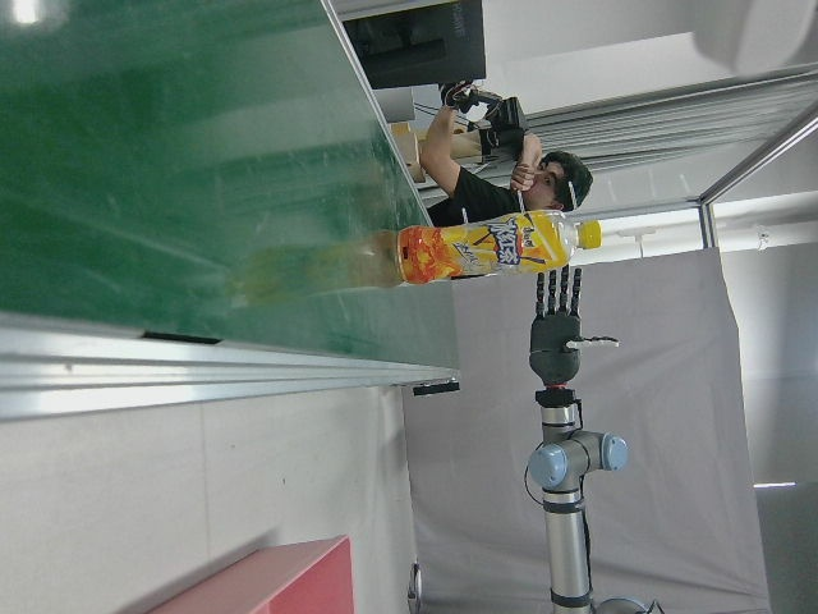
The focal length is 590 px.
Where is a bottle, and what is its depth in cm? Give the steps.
Position in the image: (532, 242)
Endpoints: (496, 219), (501, 272)
Size in the image = sqrt((501 - 496)^2 + (272 - 219)^2) = 53 px
Actual size ≈ 5.9 cm
Distance from the camera = focal length * actual size / size in the image = 590 * 5.9 / 53 = 65.7 cm
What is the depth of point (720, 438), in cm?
158.3
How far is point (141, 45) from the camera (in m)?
0.179
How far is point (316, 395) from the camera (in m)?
0.947
